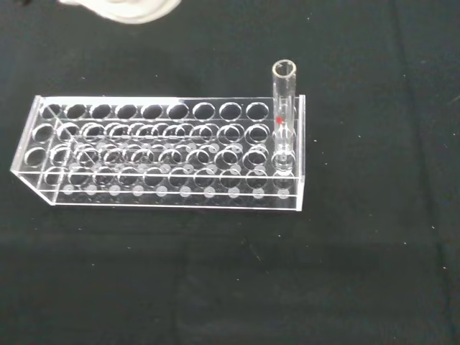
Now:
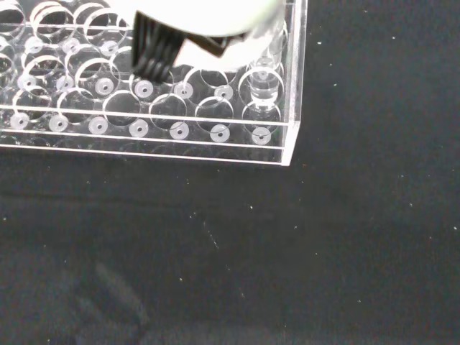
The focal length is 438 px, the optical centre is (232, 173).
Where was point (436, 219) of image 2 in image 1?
[394, 239]
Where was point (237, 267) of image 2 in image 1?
[272, 271]
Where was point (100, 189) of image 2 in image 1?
[187, 228]
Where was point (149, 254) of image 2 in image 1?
[217, 265]
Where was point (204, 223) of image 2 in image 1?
[251, 246]
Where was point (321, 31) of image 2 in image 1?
[316, 133]
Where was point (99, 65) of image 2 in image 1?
[185, 157]
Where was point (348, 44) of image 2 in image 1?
[332, 140]
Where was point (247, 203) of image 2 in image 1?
[277, 233]
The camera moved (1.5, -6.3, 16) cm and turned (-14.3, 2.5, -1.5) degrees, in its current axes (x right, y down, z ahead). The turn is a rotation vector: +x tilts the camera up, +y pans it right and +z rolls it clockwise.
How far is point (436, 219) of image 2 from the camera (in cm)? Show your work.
Same point in image 1: (394, 239)
Lens distortion: small
Without the rotation = (394, 239) rotated by (14.3, -2.5, 1.5) degrees = (371, 133)
Parallax in y = 133 - 219 = -86 px
Pixels from centre = 133 - 173 = -40 px
Depth = (focal length * move down - pixels from centre * move ahead) / parallax = (438 * (-6.3) - (-40) * 16) / (-86) = (-2759.4 - (-640)) / (-86) = -2119.4 / (-86) = 24.6 cm
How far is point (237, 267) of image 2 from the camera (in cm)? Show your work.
Same point in image 1: (272, 271)
Lens distortion: small
Without the rotation = (272, 271) rotated by (14.3, -2.5, 1.5) degrees = (251, 161)
Parallax in y = 161 - 267 = -106 px
Pixels from centre = 161 - 173 = -12 px
Depth = (focal length * move down - pixels from centre * move ahead) / parallax = (438 * (-6.3) - (-12) * 16) / (-106) = (-2759.4 - (-192)) / (-106) = -2567.4 / (-106) = 24.2 cm
